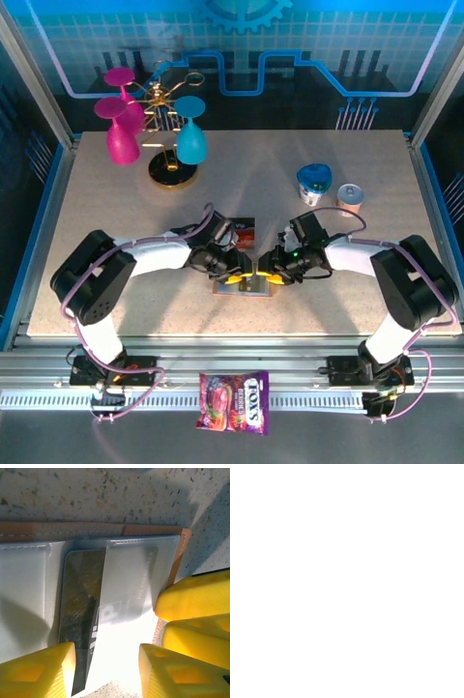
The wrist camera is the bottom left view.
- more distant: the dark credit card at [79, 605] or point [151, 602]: point [151, 602]
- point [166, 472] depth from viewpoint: 10.1 cm
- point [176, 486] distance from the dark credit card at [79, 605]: 8.2 cm
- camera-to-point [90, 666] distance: 12.2 cm
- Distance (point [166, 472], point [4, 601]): 9.5 cm
